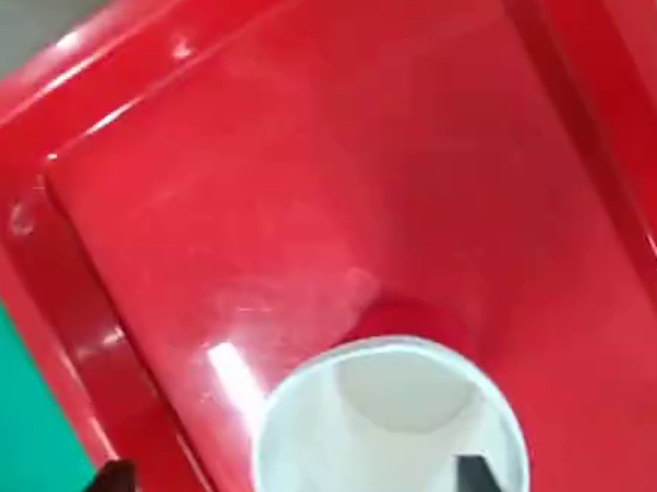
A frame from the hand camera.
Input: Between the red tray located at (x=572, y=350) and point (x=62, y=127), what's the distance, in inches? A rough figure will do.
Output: 9 inches
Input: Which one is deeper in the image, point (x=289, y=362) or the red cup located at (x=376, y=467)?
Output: point (x=289, y=362)
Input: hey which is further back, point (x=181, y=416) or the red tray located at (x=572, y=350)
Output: point (x=181, y=416)
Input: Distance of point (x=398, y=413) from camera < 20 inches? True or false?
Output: true
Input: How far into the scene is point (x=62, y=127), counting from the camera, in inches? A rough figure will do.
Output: 10 inches
